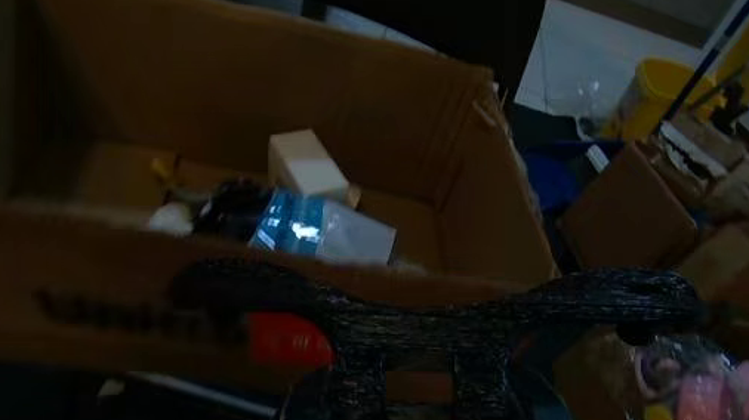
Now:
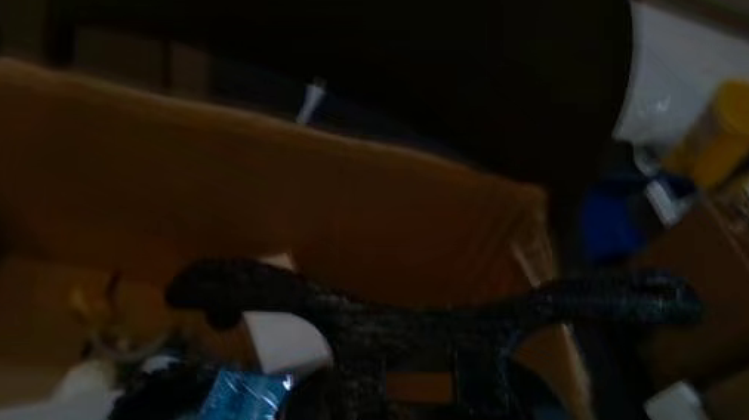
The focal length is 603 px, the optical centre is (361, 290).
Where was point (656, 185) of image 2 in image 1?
[594, 147]
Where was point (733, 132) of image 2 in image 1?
[653, 96]
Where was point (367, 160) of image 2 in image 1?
[401, 54]
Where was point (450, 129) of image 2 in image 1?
[450, 39]
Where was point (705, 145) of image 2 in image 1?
[632, 110]
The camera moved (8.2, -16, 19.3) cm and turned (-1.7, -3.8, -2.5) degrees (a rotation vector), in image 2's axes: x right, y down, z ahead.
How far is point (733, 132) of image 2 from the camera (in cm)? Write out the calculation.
In image 1: (653, 96)
Lens distortion: small
Corrected for the turn = (653, 96) rotated by (1.7, 3.8, 2.5) degrees = (716, 83)
Shift in y = 83 - 132 = -49 px
Pixels from centre = 83 - 290 = -207 px
Depth = (focal length * move down - pixels from centre * move ahead) / shift = (603 * (-16) - (-207) * 19.3) / (-49) = (-9648 - (-3995.1)) / (-49) = -5652.9 / (-49) = 115.4 cm
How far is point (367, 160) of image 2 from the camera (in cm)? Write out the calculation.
In image 1: (401, 54)
Lens distortion: small
Corrected for the turn = (401, 54) rotated by (1.7, 3.8, 2.5) degrees = (453, 34)
Shift in y = 34 - 160 = -126 px
Pixels from centre = 34 - 290 = -256 px
Depth = (focal length * move down - pixels from centre * move ahead) / shift = (603 * (-16) - (-256) * 19.3) / (-126) = (-9648 - (-4940.8)) / (-126) = -4707.2 / (-126) = 37.4 cm
